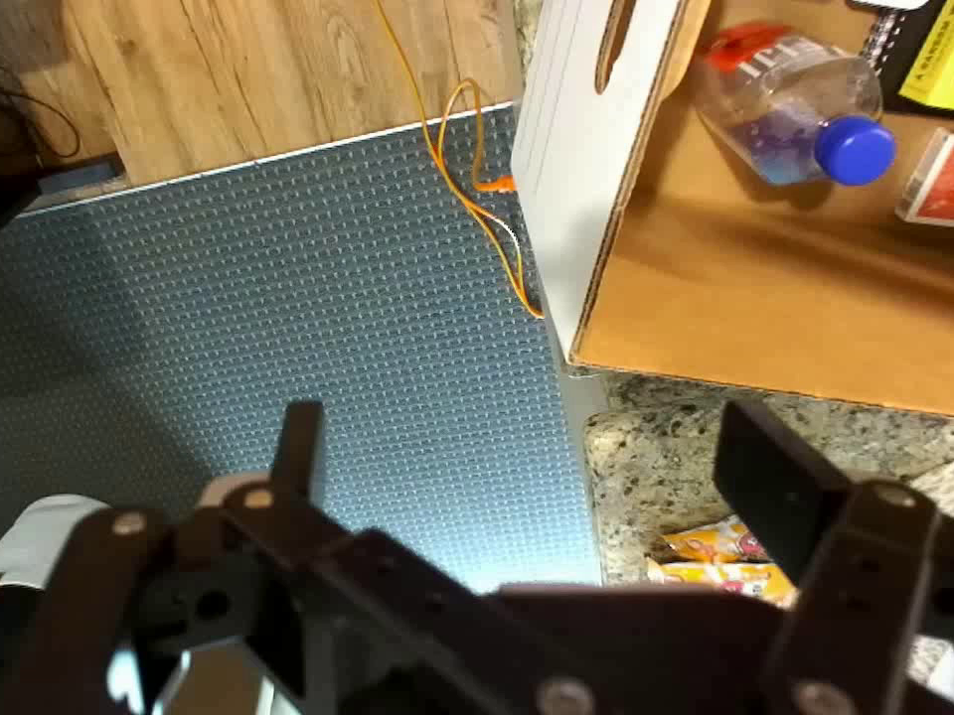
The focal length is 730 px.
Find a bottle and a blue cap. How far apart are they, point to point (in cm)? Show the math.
Bottle: pixel (785, 87), depth ≈ 38.2 cm
Blue cap: pixel (856, 147), depth ≈ 34.8 cm
Difference across the image ≈ 4.4 cm
Depth difference = 38.2 - 34.8 = 3.4 cm
Total distance = sqrt(difference across the image^2 + depth difference^2) = sqrt(4.4^2 + 3.4^2) = 5.6 cm
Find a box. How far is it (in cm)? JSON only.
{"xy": [736, 281], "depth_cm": 42.2}
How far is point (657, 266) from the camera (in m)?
0.42
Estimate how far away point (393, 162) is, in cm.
128.6
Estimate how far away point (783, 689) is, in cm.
7.1
